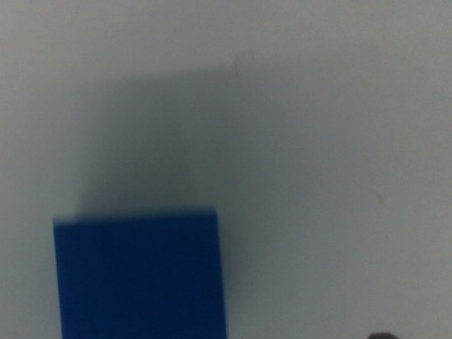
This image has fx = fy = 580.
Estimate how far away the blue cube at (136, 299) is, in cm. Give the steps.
Physical size ≈ 5.1 cm
Edge pixels: (60, 306), (222, 293)
Apparent size = √((222 − 60)² + (306 − 293)²) = 163 px
Distance = focal length × physical size ÷ apparent size = 580 × 5.1 ÷ 163 = 18.1 cm
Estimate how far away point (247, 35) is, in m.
0.225
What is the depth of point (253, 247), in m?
0.225
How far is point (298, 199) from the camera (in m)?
0.225
